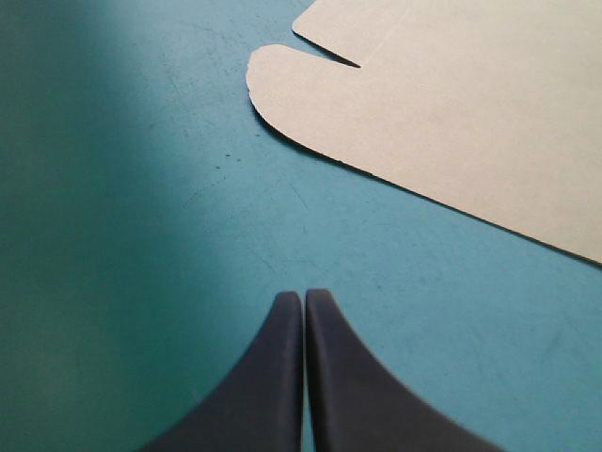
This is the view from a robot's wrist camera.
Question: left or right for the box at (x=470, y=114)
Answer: right

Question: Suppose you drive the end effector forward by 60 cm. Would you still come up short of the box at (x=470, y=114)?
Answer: No

